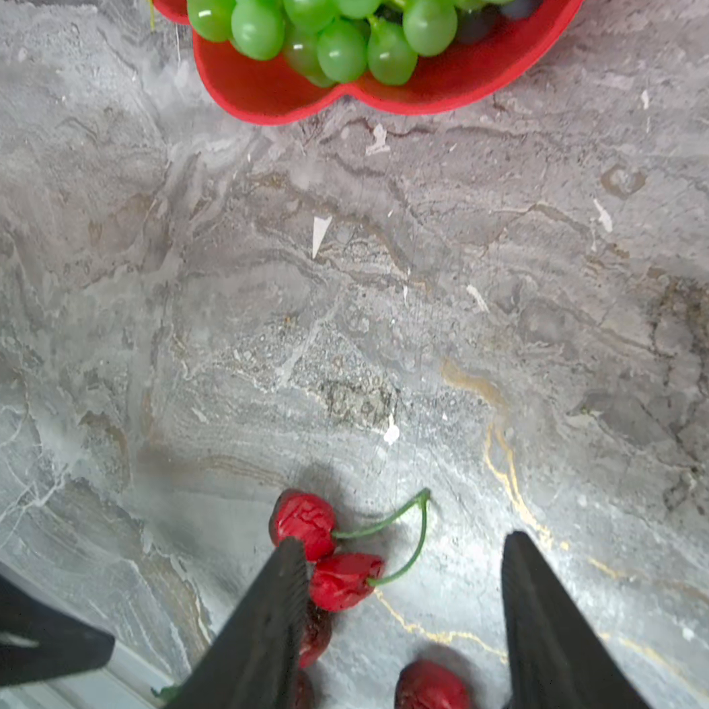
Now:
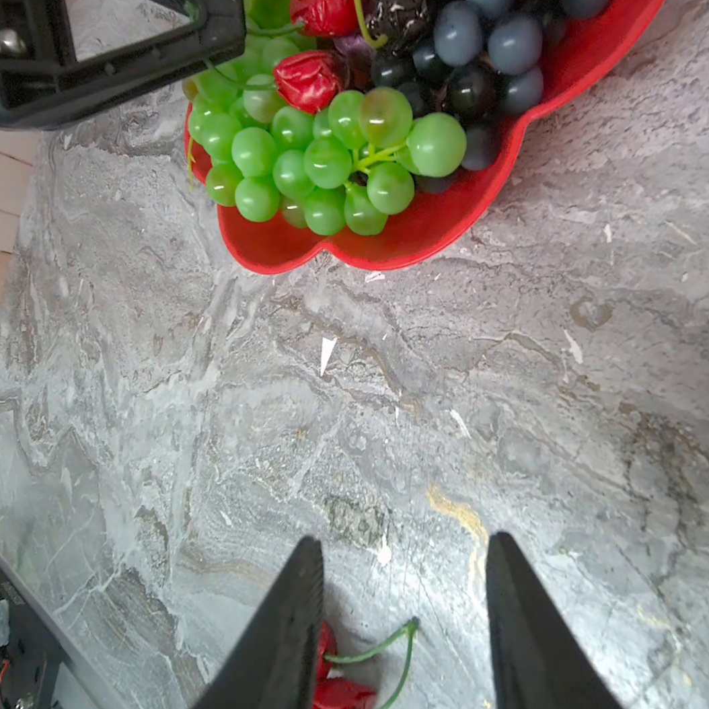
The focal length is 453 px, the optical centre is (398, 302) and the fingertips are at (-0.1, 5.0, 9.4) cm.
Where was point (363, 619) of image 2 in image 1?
[368, 497]
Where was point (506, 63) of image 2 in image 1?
out of view
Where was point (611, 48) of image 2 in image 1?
out of view
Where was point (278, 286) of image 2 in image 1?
[254, 161]
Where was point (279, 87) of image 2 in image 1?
out of view
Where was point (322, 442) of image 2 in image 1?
[316, 327]
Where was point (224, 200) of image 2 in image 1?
[213, 29]
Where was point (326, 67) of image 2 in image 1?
out of view
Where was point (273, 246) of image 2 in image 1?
[268, 97]
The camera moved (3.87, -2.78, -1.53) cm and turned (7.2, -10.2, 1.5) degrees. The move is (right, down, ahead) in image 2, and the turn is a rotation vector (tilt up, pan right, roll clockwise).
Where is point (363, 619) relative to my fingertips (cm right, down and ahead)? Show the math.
In image 1: (368, 497)
Lens distortion: small
Without the rotation = (368, 497) rotated by (-7.2, 10.2, -1.5) degrees = (456, 570)
Parallax in x = 456 - 363 = 93 px
Pixels from centre = 456 - 398 = 58 px
Depth = (focal length * move right - pixels from centre * move ahead) / parallax = (453 * 3.87 - 58 * (-1.53)) / 93 = (1753.11 - (-88.74)) / 93 = 1841.85 / 93 = 19.8 cm
Right of the camera: about -1.5 cm
Down from the camera: about 13.0 cm
Offset = (right, down, depth) - fingertips = (-1.5, 13.0, 19.8) - (-0.1, 5.0, 9.4) = (-1.4, 8.0, 10.4) cm
Would the fingertips close on that exact spot? no
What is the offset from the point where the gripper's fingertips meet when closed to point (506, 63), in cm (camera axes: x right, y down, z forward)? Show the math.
In image 1: out of view, so can't triangulate
Estimated depth: about 15.5 cm
Right of the camera: about 3.7 cm
Down from the camera: about -7.7 cm
Offset = (right, down, depth) - fingertips = (3.7, -7.7, 15.5) - (-0.1, 5.0, 9.4) = (3.8, -12.7, 6.1) cm
Would the fingertips close on that exact spot? no
